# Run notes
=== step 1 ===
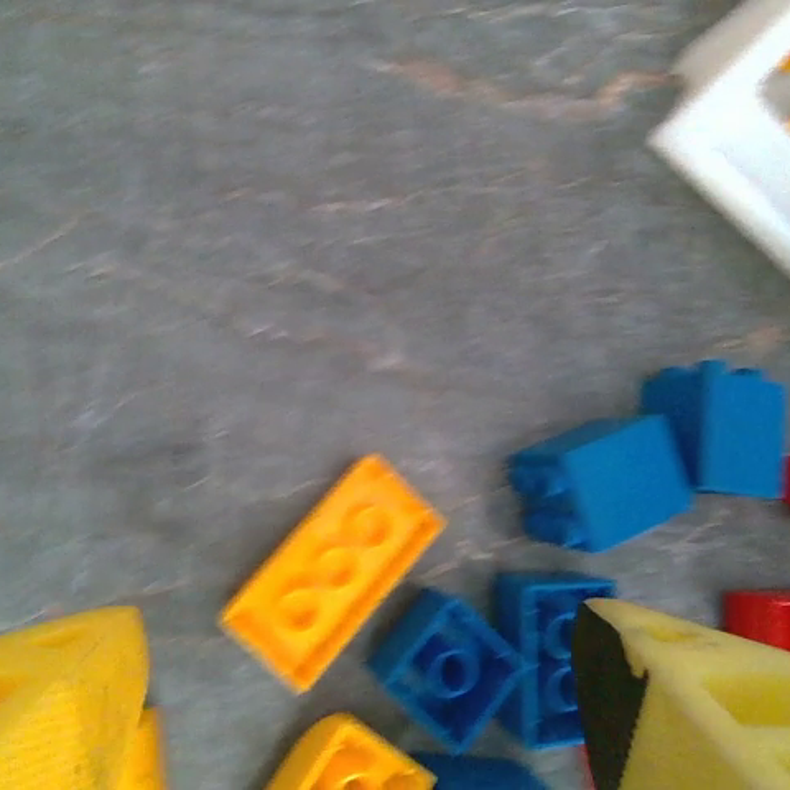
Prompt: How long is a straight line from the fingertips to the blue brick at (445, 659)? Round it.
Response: roughly 0.11 m

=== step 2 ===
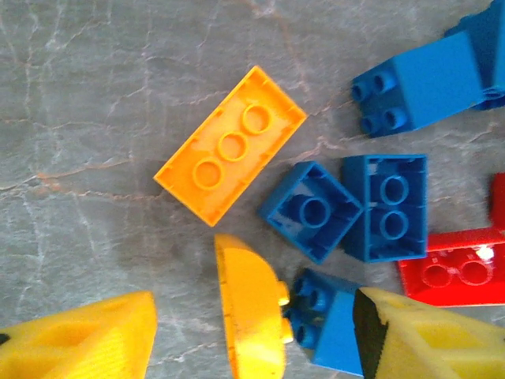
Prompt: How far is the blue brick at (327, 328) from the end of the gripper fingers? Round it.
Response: roughly 0.05 m

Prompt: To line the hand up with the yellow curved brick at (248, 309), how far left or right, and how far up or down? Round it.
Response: left 0.00 m; down 0.02 m

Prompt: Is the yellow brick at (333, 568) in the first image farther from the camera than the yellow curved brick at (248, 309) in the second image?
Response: yes

